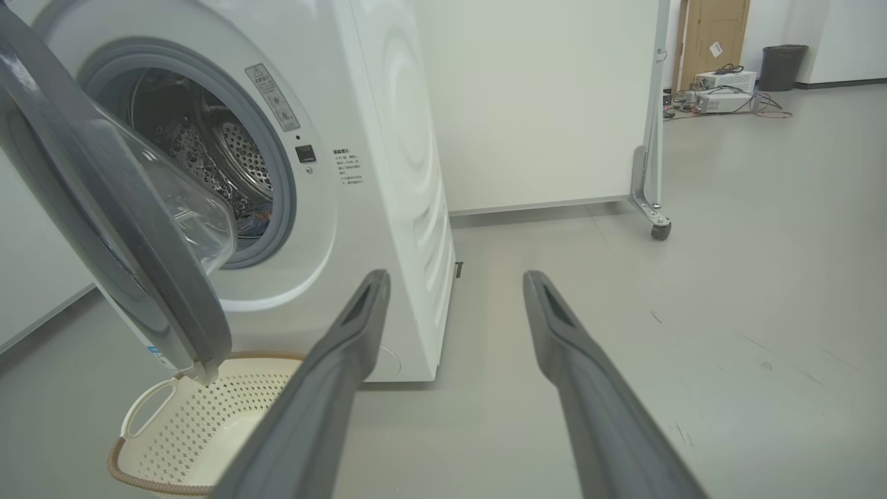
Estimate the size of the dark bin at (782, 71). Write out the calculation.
Real size ≈ 25.6 cm
Opposite edges: (780, 90), (785, 45)
Apparent size = √((785 − 780)² + (90 − 45)²) = 45 px
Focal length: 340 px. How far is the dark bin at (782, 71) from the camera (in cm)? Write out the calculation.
Distance = focal length × real size ÷ apparent size = 340 × 25.6 ÷ 45 = 193.4 cm
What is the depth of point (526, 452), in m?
0.54
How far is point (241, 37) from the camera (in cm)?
37.1
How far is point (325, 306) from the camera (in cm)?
57.1
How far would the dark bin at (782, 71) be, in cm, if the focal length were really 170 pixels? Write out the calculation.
Distance = focal length × real size ÷ apparent size = 170 × 25.6 ÷ 45 = 96.7 cm
